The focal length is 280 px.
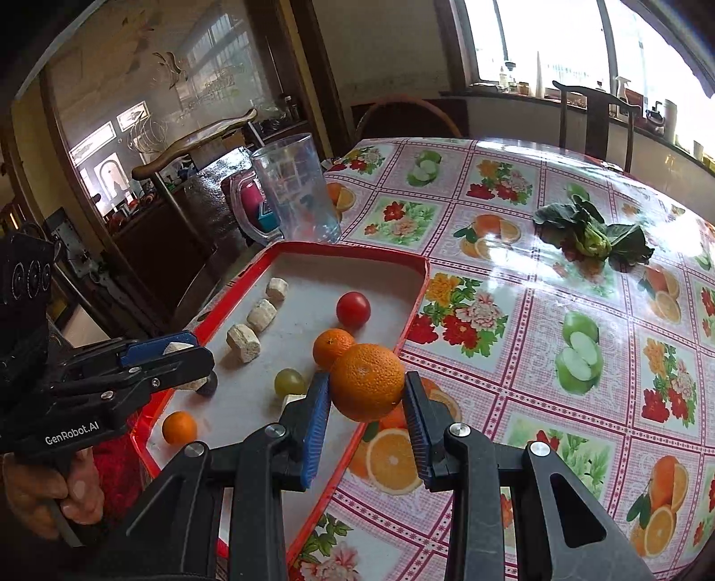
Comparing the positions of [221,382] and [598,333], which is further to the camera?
[221,382]

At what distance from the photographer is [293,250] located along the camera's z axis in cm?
33.4

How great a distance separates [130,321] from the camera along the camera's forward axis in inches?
34.99

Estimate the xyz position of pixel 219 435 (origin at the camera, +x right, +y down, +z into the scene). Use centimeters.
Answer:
(-12.9, 11.4, 20.1)

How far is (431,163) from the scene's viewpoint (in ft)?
1.296

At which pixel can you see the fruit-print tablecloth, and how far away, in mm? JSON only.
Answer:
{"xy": [536, 358], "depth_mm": 193}

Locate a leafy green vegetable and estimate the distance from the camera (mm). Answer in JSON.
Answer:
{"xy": [595, 237], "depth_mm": 223}

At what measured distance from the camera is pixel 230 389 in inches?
9.19

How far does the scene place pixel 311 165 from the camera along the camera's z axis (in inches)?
11.21

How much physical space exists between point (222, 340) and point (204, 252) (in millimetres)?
506

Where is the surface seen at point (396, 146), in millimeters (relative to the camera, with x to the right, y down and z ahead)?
(58, -289, 433)

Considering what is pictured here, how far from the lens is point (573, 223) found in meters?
0.255

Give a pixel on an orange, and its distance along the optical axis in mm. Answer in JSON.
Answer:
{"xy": [368, 382], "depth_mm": 108}

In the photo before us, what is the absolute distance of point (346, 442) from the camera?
182mm

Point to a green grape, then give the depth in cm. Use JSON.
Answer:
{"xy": [289, 382], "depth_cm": 20.4}

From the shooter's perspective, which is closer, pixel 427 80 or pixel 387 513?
pixel 387 513

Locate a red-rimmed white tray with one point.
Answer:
[416, 286]

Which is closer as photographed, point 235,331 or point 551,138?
point 235,331

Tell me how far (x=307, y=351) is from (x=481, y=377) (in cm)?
15.3

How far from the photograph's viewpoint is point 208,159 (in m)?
0.606

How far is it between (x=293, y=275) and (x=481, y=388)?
0.796 ft

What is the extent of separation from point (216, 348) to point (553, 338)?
1.112 feet
